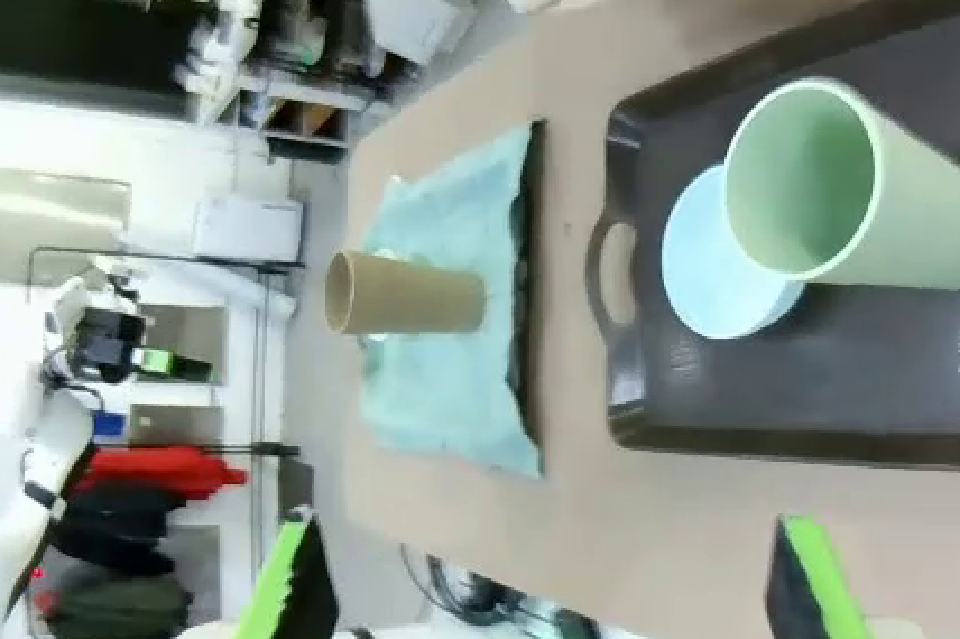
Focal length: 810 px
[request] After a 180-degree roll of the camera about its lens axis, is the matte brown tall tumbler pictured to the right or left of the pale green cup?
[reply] Right.
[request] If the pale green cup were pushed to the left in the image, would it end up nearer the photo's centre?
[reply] Yes.
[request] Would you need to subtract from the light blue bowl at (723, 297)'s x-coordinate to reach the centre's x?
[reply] Yes.
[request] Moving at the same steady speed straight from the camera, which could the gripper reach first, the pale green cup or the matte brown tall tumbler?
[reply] The pale green cup.
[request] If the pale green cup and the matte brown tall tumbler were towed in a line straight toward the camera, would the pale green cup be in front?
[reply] Yes.
